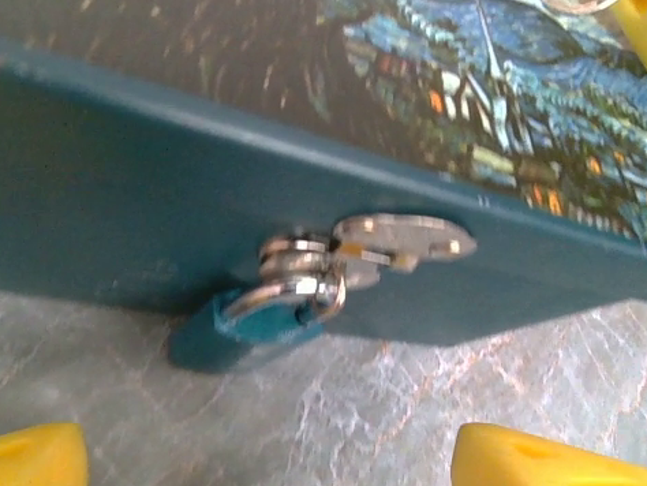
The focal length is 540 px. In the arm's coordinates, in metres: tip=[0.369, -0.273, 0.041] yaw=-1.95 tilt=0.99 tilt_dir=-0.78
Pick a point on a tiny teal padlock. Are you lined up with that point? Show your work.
Tiny teal padlock: at (246, 329)
Going straight down, the gripper lands at: (205, 457)
Error right in the image ≈ -0.005 m (measured in the arm's xy plane; from this camera angle, the point appears right of the landing spot)
Error up in the image ≈ 0.021 m
Image right, in the arm's axes = (cos(yaw), sin(yaw)) = (cos(-1.95), sin(-1.95)) = (-0.370, -0.929)
Image up, in the arm's axes = (-sin(yaw), cos(yaw)) = (0.929, -0.370)
Move = error right × image right + error up × image up = -0.005 × (-0.370, -0.929) + 0.021 × (0.929, -0.370) = (0.021, -0.003) m
New position = tip + move = (0.369, -0.273) + (0.021, -0.003) = (0.390, -0.276) m
Distance to move = √(0.021² + (-0.003)²) = 0.021 m
Lined up (within 0.02 m)? 0.021 ≥ 0.02, so no
